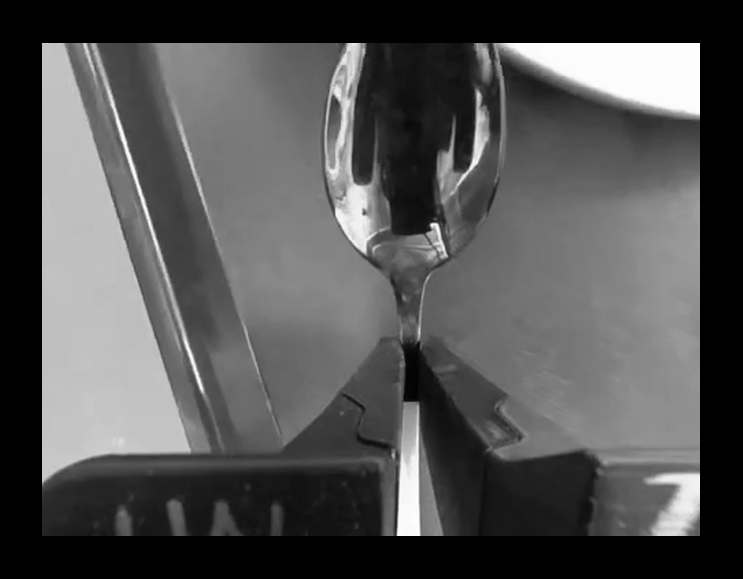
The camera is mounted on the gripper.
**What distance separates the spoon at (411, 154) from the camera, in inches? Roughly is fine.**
4

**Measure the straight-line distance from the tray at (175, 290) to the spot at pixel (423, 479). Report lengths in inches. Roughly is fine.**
4

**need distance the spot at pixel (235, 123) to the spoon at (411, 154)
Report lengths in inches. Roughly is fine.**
4

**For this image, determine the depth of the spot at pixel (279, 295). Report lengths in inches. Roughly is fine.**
6

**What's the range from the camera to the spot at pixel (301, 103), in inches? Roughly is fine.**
6

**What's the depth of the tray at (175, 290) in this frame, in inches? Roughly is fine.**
6

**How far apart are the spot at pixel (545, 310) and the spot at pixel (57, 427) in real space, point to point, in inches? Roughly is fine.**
7

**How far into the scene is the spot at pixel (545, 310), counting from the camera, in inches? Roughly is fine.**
6

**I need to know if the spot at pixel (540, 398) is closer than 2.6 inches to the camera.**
No.

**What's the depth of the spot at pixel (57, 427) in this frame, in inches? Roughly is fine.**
6

